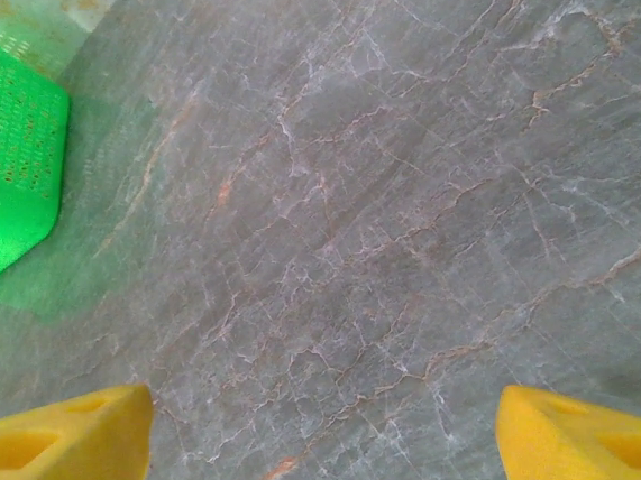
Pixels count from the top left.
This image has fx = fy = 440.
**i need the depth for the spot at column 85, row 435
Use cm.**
6.9

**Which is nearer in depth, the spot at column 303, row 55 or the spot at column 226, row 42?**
spot at column 303, row 55

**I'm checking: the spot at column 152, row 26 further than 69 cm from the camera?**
Nope

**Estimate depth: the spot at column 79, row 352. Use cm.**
37.9

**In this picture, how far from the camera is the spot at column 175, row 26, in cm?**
39.0

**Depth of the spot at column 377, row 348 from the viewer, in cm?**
19.3

